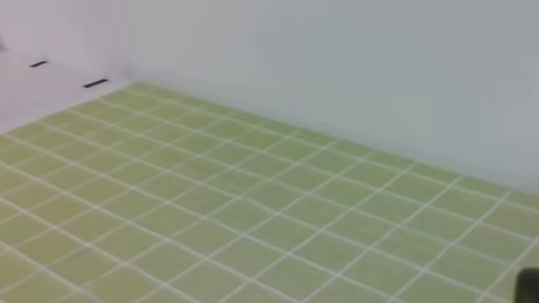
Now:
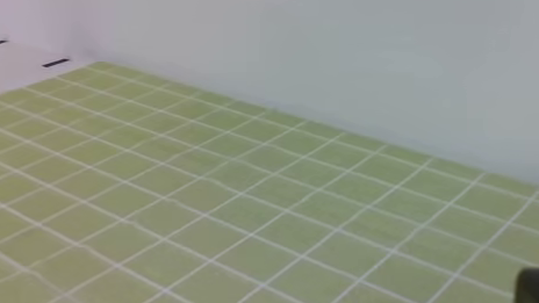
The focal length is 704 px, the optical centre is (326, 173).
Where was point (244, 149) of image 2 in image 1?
[278, 168]
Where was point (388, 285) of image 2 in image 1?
[418, 302]
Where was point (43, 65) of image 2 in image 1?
[84, 86]
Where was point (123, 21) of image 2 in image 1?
[160, 44]
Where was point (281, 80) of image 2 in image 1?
[312, 100]
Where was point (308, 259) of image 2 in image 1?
[342, 277]
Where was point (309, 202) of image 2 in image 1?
[341, 221]
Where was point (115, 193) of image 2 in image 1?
[158, 213]
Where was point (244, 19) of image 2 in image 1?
[276, 42]
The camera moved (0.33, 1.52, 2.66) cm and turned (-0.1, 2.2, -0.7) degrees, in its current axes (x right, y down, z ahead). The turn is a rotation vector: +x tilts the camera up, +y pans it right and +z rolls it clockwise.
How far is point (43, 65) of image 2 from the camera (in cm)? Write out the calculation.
Same point in image 1: (84, 86)
Lens distortion: small
Corrected for the turn = (84, 86) rotated by (0.1, -2.2, 0.7) degrees = (54, 80)
Parallax in y = 80 − 65 = 15 px
Pixels from centre = 80 − 173 = -93 px
Depth = (focal length × move down − pixels from centre × move ahead) / parallax = (704 × 1.52 − (-93) × 2.66) / 15 = (1070.08 − (-247.38)) / 15 = 1317.46 / 15 = 87.8 cm
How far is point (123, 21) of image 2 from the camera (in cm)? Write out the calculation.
Same point in image 1: (160, 44)
Lens distortion: small
Corrected for the turn = (160, 44) rotated by (0.1, -2.2, 0.7) degrees = (133, 39)
Parallax in y = 39 − 21 = 18 px
Pixels from centre = 39 − 173 = -134 px
Depth = (focal length × move down − pixels from centre × move ahead) / parallax = (704 × 1.52 − (-134) × 2.66) / 18 = (1070.08 − (-356.44)) / 18 = 1426.52 / 18 = 79.3 cm
